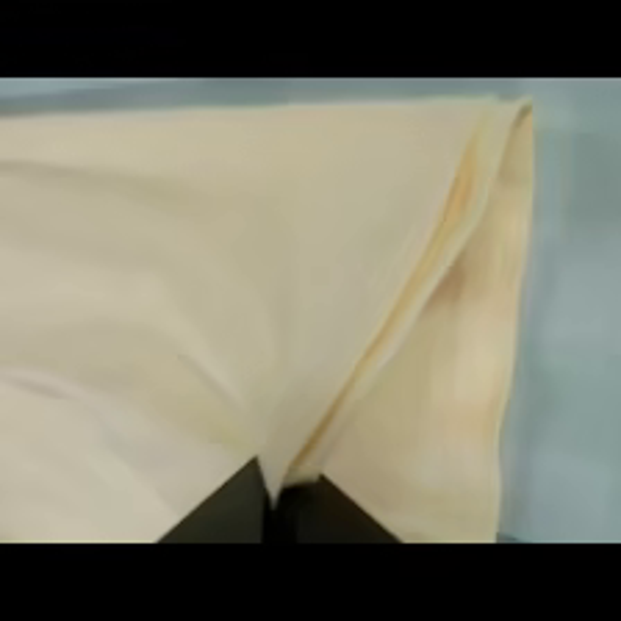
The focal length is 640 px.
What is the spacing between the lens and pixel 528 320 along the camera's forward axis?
21.6 cm

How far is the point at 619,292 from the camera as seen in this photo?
0.645 ft

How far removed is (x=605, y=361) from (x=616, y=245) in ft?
0.13

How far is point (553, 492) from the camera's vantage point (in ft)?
0.77

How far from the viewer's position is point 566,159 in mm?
190

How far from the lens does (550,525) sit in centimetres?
24.1

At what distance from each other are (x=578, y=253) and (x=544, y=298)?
0.059 feet

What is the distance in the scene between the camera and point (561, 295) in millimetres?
207

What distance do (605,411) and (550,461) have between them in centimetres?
2.9

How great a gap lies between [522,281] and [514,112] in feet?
0.18

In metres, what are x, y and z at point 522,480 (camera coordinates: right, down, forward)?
(0.095, 0.051, 0.240)

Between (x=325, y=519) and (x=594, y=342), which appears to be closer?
(x=325, y=519)

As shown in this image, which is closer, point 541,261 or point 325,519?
point 325,519

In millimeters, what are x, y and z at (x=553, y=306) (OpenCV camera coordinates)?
(93, -13, 209)

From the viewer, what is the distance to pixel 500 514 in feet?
0.81

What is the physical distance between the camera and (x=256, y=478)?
0.556ft

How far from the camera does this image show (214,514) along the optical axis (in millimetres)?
144

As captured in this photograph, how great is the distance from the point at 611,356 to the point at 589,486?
0.05 meters

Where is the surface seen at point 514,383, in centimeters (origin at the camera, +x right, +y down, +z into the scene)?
(8.7, 1.4, 22.7)

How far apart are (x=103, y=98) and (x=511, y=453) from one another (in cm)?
22.5
